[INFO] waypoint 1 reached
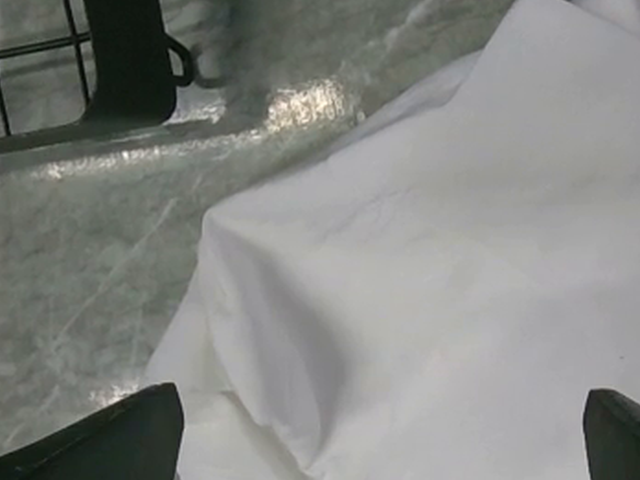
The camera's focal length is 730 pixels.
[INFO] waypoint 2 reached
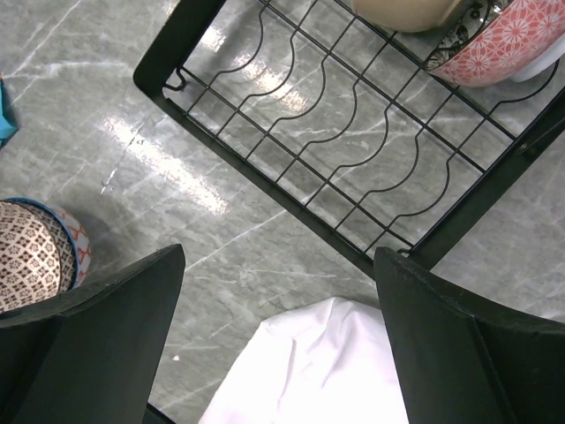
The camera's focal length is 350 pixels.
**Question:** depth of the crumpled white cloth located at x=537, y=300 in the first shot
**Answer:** 24.8 cm

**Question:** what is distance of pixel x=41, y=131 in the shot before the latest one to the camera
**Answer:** 30.2 cm

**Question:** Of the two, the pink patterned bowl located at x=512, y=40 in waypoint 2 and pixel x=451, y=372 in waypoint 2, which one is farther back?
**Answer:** the pink patterned bowl located at x=512, y=40 in waypoint 2

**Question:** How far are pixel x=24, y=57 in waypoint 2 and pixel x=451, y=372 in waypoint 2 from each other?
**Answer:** 47.3 cm

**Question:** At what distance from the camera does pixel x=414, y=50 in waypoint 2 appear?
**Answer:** 31.1 cm

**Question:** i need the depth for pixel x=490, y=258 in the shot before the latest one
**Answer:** 24.7 cm

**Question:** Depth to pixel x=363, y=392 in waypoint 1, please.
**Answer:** 27.9 cm

